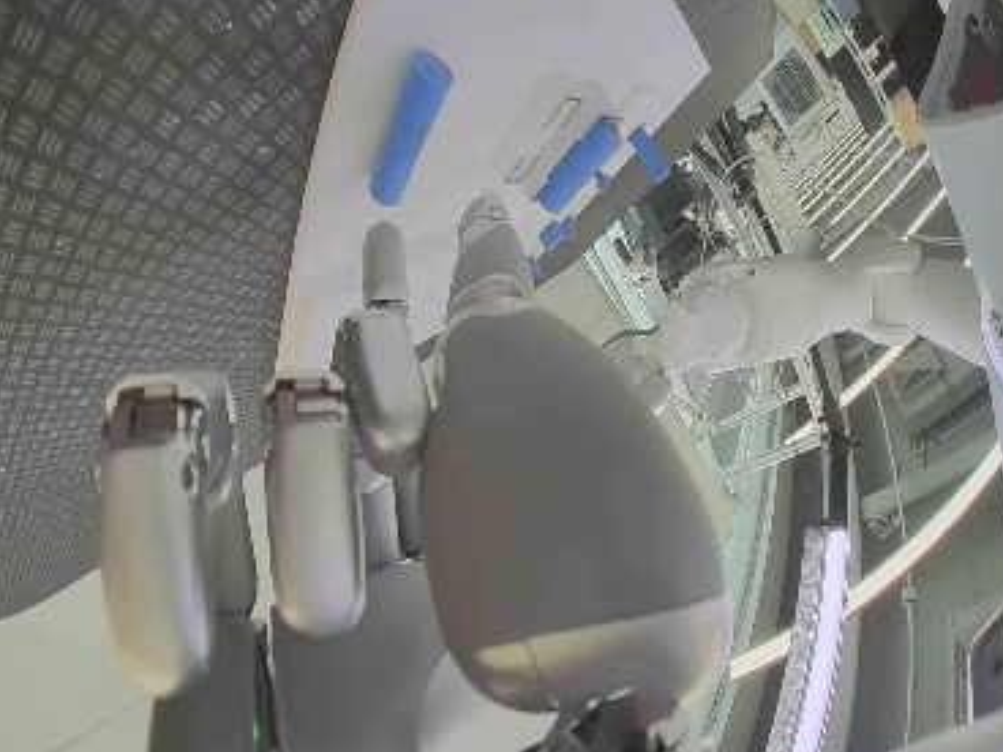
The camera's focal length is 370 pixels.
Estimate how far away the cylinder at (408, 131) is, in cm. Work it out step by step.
Actual size ≈ 5.0 cm
Edge pixels: (383, 205), (435, 56)
Apparent size = sqrt((435 - 383)^2 + (205 - 56)^2) = 158 px
Depth = focal length * actual size / apparent size = 370 * 5.0 / 158 = 11.7 cm
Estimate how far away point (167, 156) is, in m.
0.080
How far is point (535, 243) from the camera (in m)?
0.395
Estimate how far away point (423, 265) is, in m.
0.261
